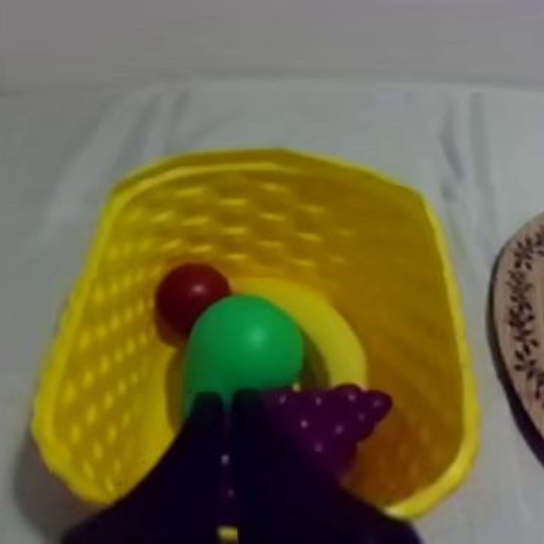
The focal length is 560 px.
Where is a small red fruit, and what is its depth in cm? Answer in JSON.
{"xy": [191, 294], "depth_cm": 35.4}
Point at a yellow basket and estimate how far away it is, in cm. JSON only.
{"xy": [395, 290], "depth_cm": 32.3}
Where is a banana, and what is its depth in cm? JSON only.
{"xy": [336, 333], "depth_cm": 34.8}
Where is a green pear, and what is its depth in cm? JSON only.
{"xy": [242, 347], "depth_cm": 30.3}
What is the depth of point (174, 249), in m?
0.37
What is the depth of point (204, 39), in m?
0.63
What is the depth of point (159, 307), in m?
0.36
